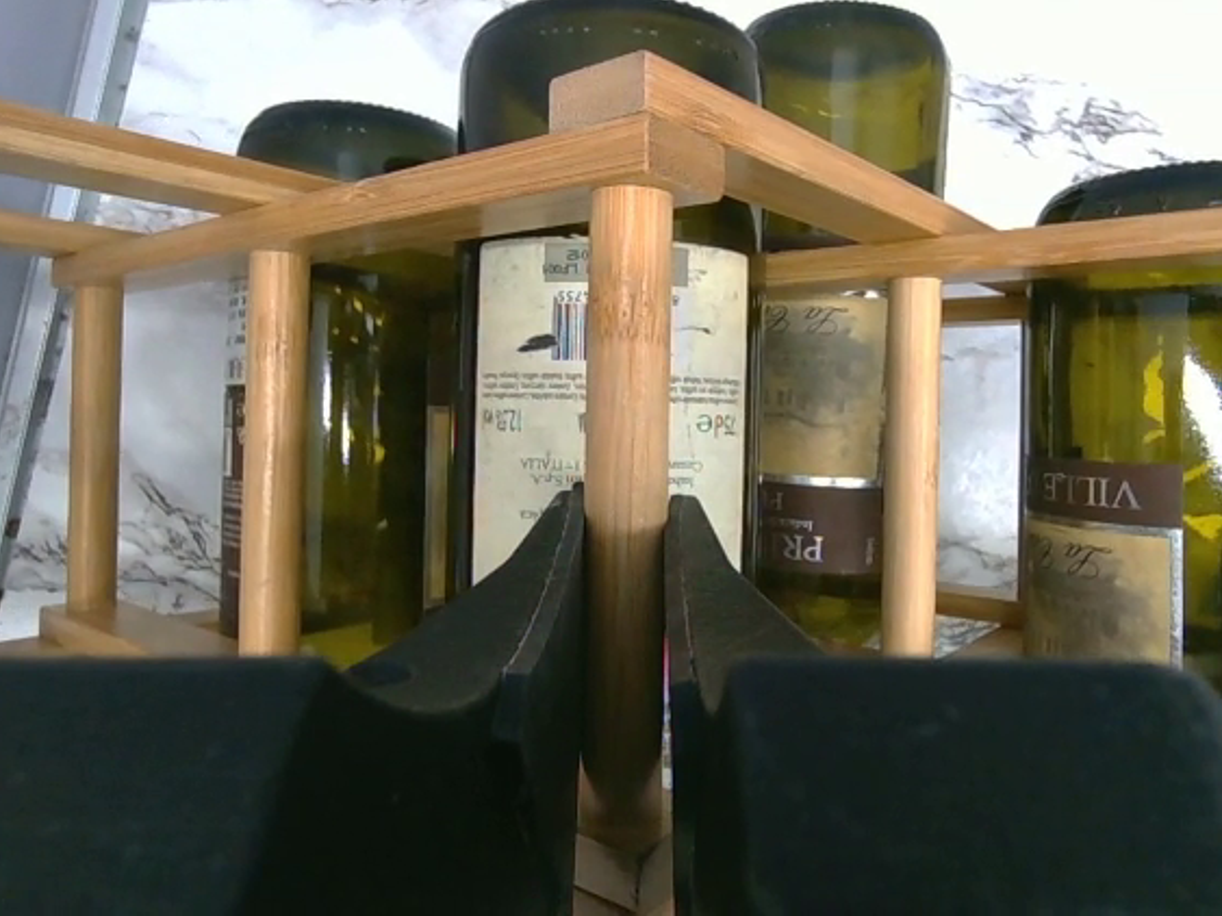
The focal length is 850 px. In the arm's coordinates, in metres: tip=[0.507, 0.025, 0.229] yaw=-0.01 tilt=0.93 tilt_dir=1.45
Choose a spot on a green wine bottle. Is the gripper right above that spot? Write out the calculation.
Green wine bottle: pixel (385, 309)
Where the gripper would land: (630, 513)
Offset right in the image ~ -0.058 m
Offset up in the image ~ 0.049 m
Image right, in the arm's axes = (cos(yaw), sin(yaw)) = (cos(-0.01), sin(-0.01)) = (1.000, -0.010)
Image up, in the arm's axes = (-sin(yaw), cos(yaw)) = (0.010, 1.000)
Move = offset right * image right + offset up * image up = -0.058 * (1.000, -0.010) + 0.049 * (0.010, 1.000) = (-0.058, 0.050) m
New position = tip + move = (0.507, 0.025) + (-0.058, 0.050) = (0.449, 0.075) m
Length of the move = sqrt((-0.058)**2 + 0.050**2) = 0.077 m
Lined up (within 0.02 m)? 0.077 >= 0.02, so no
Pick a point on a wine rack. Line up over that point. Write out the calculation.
Wine rack: pixel (645, 140)
Where the gripper would land: (630, 513)
Offset right in the image ~ -0.001 m
Offset up in the image ~ 0.057 m
Image right, in the arm's axes = (cos(yaw), sin(yaw)) = (cos(-0.01), sin(-0.01)) = (1.000, -0.010)
Image up, in the arm's axes = (-sin(yaw), cos(yaw)) = (0.010, 1.000)
Move = offset right * image right + offset up * image up = -0.001 * (1.000, -0.010) + 0.057 * (0.010, 1.000) = (0.000, 0.057) m
New position = tip + move = (0.507, 0.025) + (0.000, 0.057) = (0.507, 0.082) m
Length of the move = sqrt(0.000**2 + 0.057**2) = 0.057 m
Lined up already (within 0.02 m)? 0.057 >= 0.02, so no
